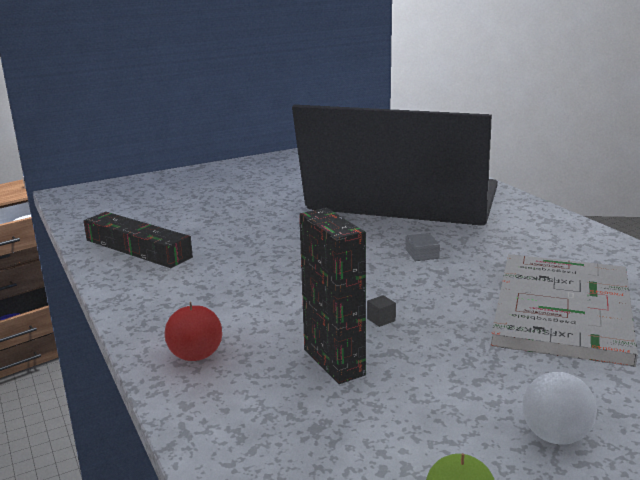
### What depth does the camera see the ball at pixel (559,408) at? Round it.
68 cm

### Estimate the camera's range to the box at pixel (139,239). Round it.
113 cm

### Given pixel (130,169) and the cube at pixel (381,310), return the one farther from the camera.
pixel (130,169)

### Which has more distance from the camera: pixel (303,390) or pixel (437,203)?
pixel (437,203)

### Report the depth value at pixel (447,167). Round it.
119 cm

